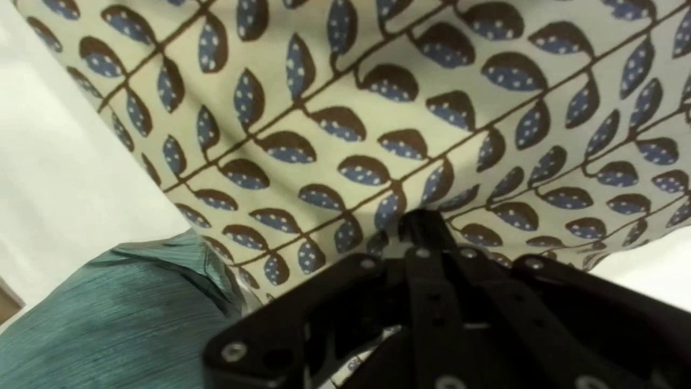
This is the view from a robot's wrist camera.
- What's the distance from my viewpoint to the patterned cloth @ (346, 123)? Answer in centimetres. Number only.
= 13.6
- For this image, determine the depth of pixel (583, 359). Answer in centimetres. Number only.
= 7.5
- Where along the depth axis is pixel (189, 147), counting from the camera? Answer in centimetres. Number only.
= 15.4
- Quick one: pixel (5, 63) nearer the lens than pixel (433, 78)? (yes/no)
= no
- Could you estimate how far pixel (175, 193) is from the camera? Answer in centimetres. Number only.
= 17.1
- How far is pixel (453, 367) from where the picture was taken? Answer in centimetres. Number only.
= 7.3
